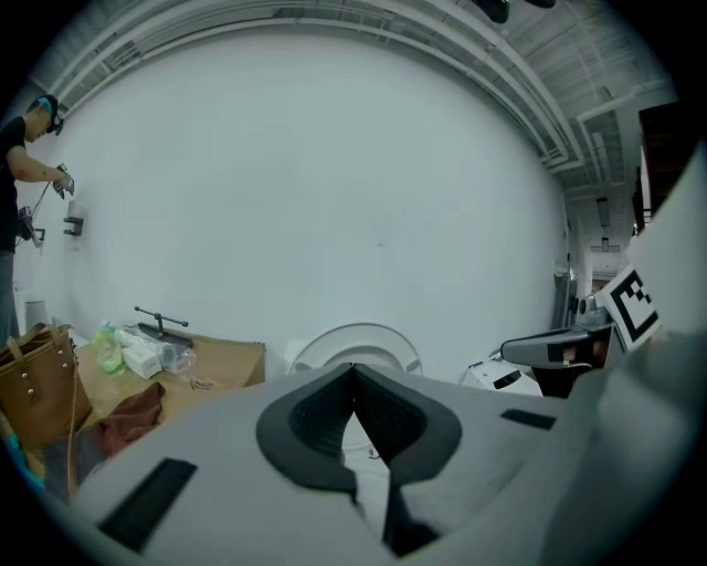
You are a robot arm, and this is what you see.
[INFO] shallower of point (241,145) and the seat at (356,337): The seat at (356,337)
